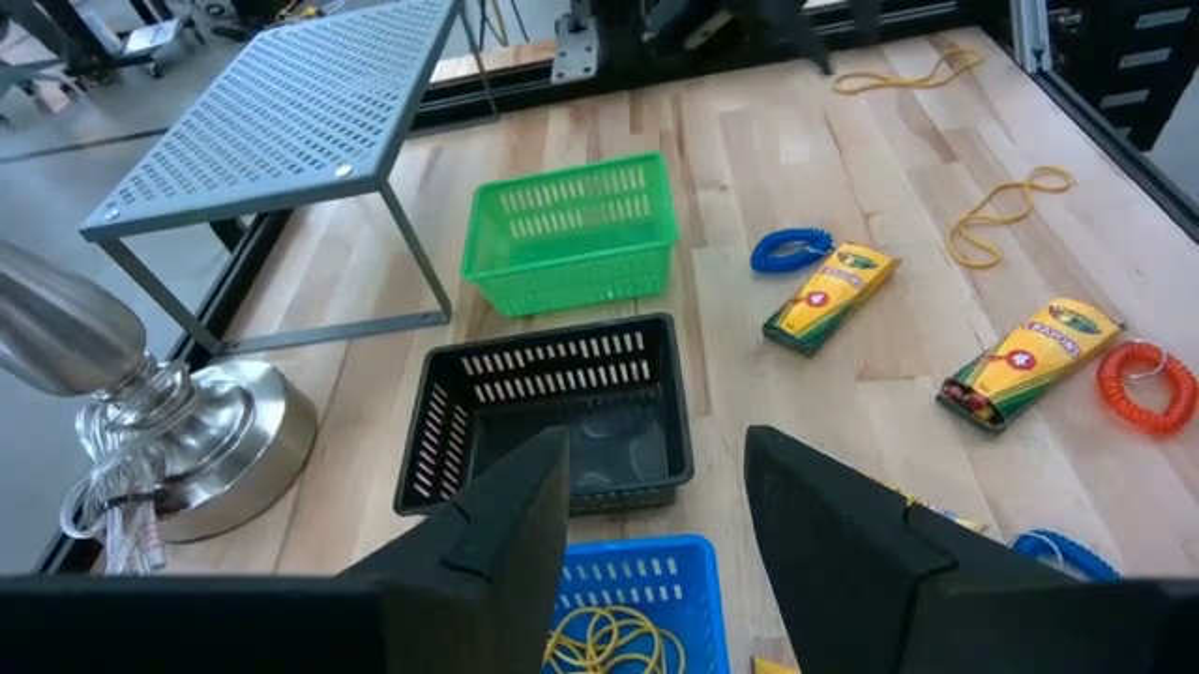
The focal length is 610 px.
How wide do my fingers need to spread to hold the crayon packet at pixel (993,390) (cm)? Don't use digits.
four centimetres
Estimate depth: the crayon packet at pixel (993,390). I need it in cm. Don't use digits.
thirty-three centimetres
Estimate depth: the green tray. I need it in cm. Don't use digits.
fifty-one centimetres
